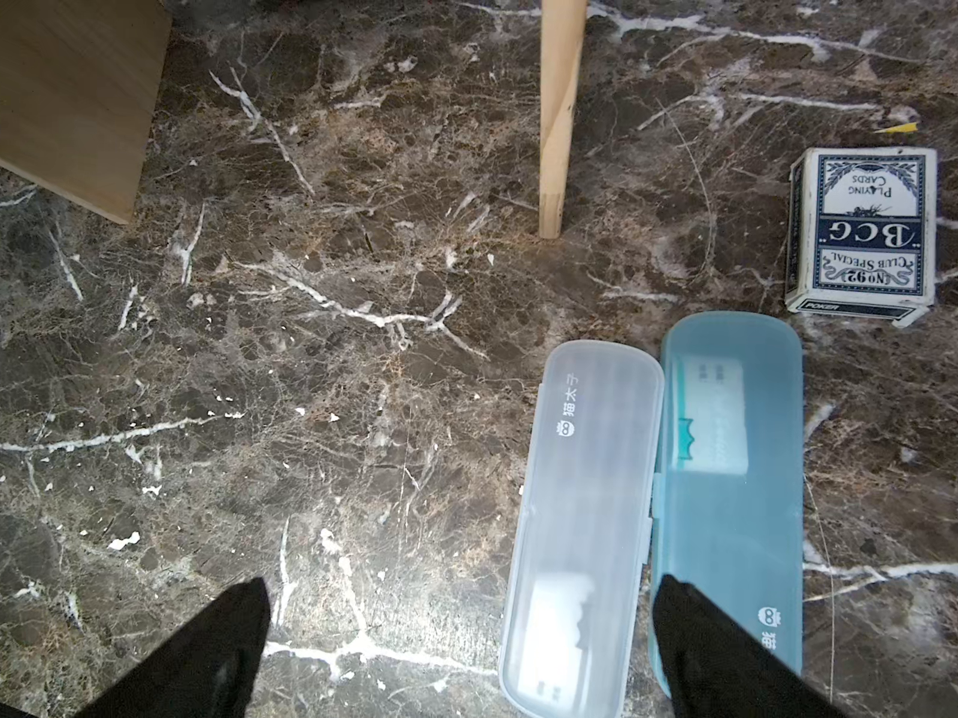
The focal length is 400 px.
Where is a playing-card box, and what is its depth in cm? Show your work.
Position in the image: (863, 235)
Edges: (860, 316), (862, 148)
Apparent span = √((862 - 860)² + (316 - 148)²) = 168 px
Real span ≈ 9.5 cm
Distance = focal length × real span / apparent span = 400 × 9.5 / 168 = 22.6 cm
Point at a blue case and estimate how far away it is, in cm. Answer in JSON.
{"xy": [738, 472], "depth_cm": 23.9}
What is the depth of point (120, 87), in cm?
35.3
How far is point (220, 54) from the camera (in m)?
0.379
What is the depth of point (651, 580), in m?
0.255
